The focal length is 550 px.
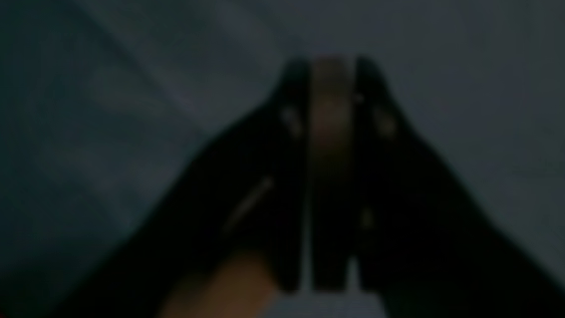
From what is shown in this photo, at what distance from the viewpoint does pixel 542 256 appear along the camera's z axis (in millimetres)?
178

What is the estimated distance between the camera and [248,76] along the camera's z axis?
181mm

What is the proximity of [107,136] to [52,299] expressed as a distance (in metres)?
0.06

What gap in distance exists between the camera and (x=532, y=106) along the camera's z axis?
0.17 metres

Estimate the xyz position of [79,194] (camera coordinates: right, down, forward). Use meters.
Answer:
(-0.069, 0.012, 0.195)

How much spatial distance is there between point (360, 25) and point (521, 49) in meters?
0.05

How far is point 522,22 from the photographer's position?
6.59 inches

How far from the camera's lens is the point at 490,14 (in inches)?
6.63

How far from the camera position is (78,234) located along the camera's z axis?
197mm

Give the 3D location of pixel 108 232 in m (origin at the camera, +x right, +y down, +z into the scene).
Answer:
(-0.059, 0.025, 0.196)

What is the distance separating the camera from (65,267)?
0.655 feet

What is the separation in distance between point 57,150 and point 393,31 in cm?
12.0

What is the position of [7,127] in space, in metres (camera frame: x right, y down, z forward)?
(-0.093, -0.011, 0.194)

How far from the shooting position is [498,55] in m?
0.17

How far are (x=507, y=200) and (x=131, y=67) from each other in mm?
133

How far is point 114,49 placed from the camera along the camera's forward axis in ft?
0.61

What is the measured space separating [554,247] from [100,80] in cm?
16.2
